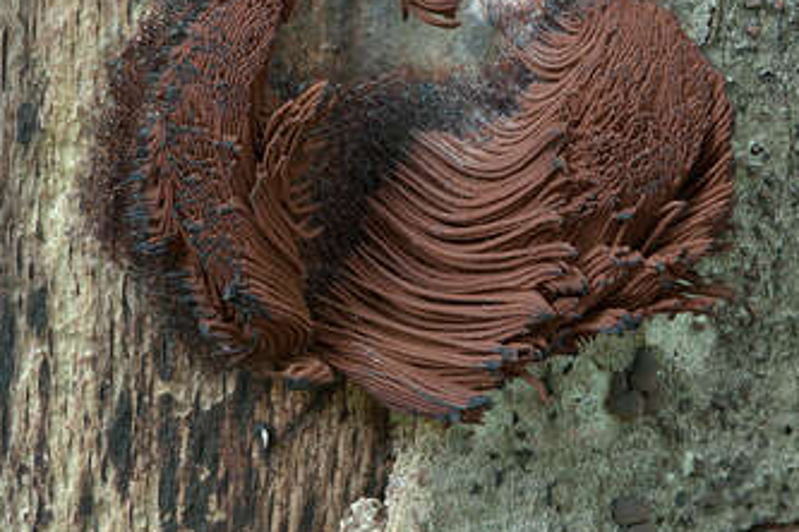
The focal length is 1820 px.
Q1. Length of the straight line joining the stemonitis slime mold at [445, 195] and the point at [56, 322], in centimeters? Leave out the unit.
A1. 3.4

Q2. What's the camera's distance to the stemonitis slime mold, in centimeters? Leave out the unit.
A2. 15.3

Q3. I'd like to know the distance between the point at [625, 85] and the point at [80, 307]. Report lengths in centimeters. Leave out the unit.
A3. 4.9

